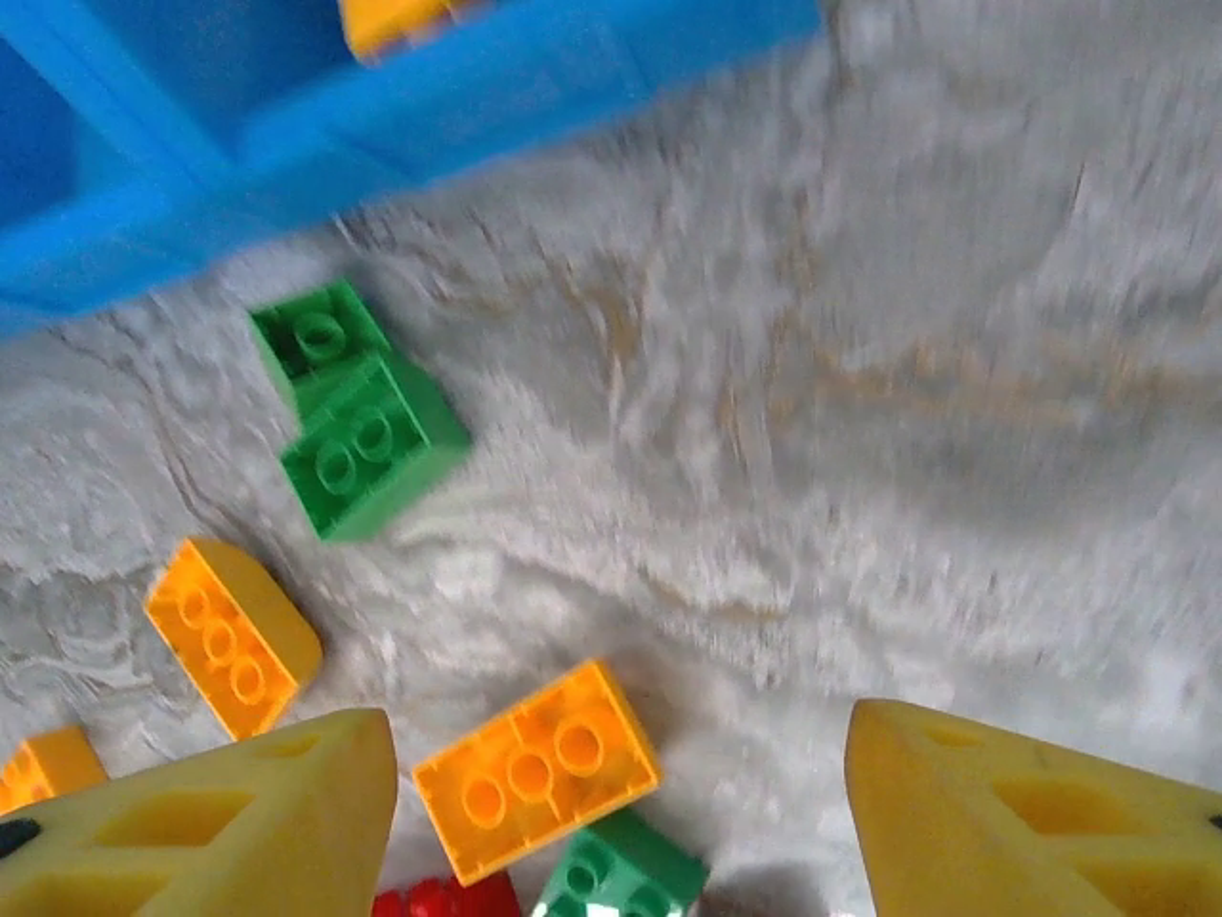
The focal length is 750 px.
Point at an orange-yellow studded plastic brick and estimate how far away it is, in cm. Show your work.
Pixel: (566, 755)
Endpoints: (502, 715), (565, 831)
Apparent span = sqrt((565 - 502)^2 + (831 - 715)^2) = 132 px
Physical span ≈ 3.1 cm
Distance from the camera = focal length * physical span / apparent span = 750 * 3.1 / 132 = 17.6 cm
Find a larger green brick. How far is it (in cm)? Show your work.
Pixel: (621, 868)
Endpoints: (560, 862), (701, 862)
Apparent span = 701 - 560 = 141 px
Physical span ≈ 3.6 cm
Distance from the camera = focal length * physical span / apparent span = 750 * 3.6 / 141 = 19.1 cm
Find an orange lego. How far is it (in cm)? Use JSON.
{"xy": [58, 763], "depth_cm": 27.2}
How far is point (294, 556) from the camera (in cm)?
24.6
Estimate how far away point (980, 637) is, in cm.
16.4
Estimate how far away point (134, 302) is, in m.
0.29
